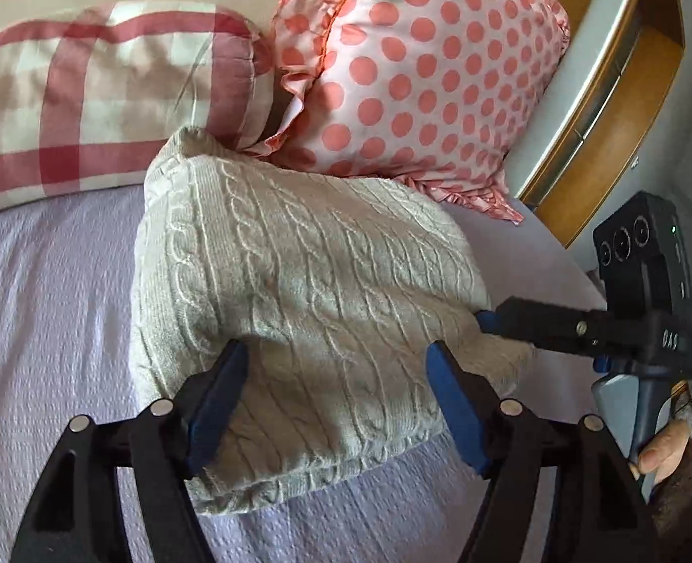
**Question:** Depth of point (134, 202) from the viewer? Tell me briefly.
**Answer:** About 197mm from the camera.

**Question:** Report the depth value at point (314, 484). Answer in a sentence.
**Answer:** The depth is 114mm.

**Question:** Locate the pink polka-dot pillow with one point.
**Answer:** (415, 65)

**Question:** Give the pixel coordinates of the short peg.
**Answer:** I can't find the short peg in this picture.

